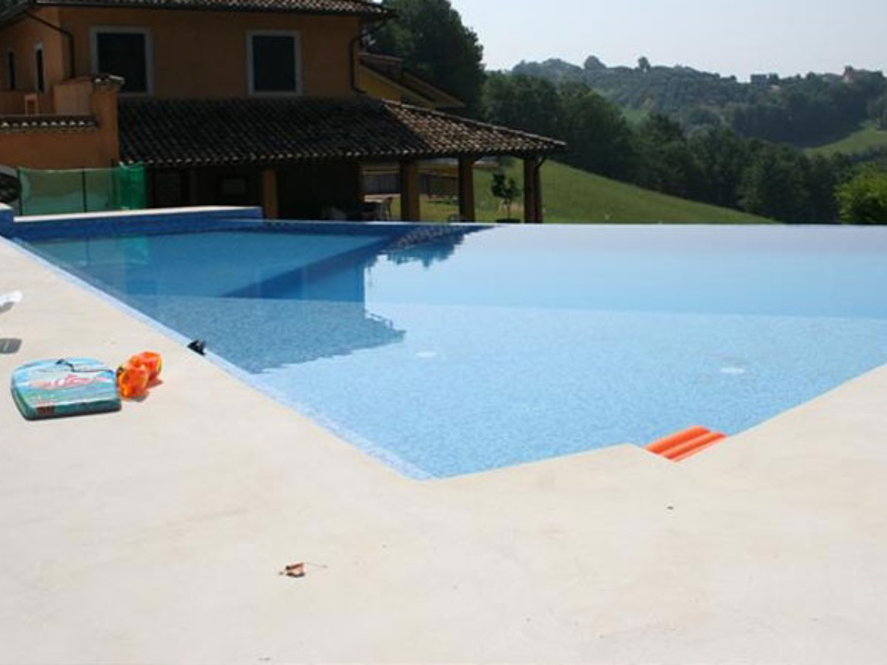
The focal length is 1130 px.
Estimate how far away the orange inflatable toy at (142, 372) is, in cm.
556.6
